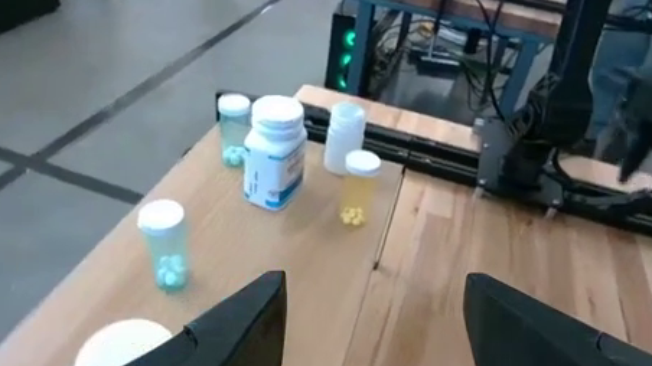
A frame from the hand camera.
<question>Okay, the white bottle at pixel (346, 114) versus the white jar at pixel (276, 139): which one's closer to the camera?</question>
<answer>the white jar</answer>
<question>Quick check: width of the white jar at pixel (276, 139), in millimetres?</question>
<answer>44 millimetres</answer>
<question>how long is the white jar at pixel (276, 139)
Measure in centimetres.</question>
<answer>9.2 centimetres</answer>
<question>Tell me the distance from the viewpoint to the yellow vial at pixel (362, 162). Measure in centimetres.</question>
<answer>35.9 centimetres</answer>
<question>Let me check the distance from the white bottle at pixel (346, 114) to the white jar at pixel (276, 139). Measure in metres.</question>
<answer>0.087 metres</answer>
